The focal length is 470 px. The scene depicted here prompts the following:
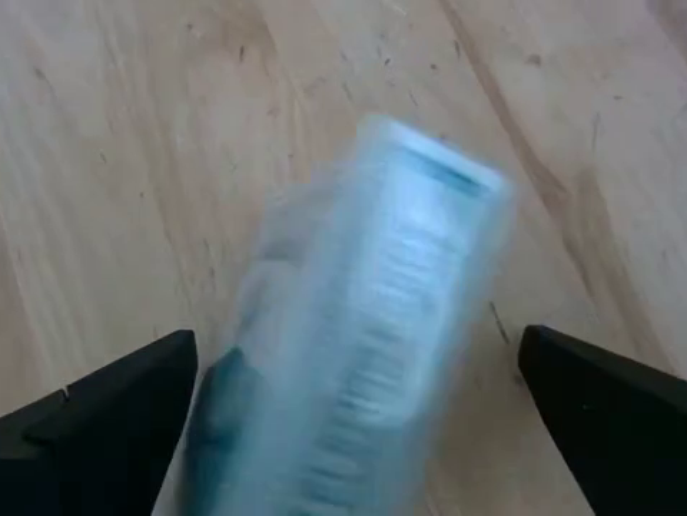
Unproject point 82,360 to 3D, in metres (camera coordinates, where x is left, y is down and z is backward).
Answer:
(0.060, 0.023, -0.102)

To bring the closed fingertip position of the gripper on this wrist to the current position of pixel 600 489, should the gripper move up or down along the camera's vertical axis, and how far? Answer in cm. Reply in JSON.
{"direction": "down", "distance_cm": 2.1}

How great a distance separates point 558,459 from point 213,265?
83mm

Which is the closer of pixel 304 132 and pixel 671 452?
pixel 671 452

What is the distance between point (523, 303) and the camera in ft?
0.328

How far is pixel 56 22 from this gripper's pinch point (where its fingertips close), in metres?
0.109

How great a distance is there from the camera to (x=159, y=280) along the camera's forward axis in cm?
10.3

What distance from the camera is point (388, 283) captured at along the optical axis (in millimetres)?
84

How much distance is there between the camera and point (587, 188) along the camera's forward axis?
0.334 feet

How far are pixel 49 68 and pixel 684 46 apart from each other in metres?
0.146

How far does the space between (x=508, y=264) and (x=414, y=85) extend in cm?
4.5

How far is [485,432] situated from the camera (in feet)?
0.321

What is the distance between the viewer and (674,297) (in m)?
0.099

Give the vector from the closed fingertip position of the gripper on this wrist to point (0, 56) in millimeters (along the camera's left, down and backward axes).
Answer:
(89, -71, 0)

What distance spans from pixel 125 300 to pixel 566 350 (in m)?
0.094

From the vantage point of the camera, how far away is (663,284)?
9.9 centimetres

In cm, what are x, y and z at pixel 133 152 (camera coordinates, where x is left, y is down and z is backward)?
(5.0, -2.5, -10.7)

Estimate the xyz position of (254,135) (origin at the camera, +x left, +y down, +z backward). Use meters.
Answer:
(0.021, -0.028, -0.106)

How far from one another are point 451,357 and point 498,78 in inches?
2.46

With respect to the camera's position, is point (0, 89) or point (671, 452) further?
point (0, 89)

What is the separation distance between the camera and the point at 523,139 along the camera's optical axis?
0.104 m

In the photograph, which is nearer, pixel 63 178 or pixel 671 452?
pixel 671 452

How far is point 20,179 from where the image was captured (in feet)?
0.351

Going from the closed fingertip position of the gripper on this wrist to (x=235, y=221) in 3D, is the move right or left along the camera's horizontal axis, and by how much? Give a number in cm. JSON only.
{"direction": "left", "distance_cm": 2.8}

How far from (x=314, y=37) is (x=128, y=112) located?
0.156ft
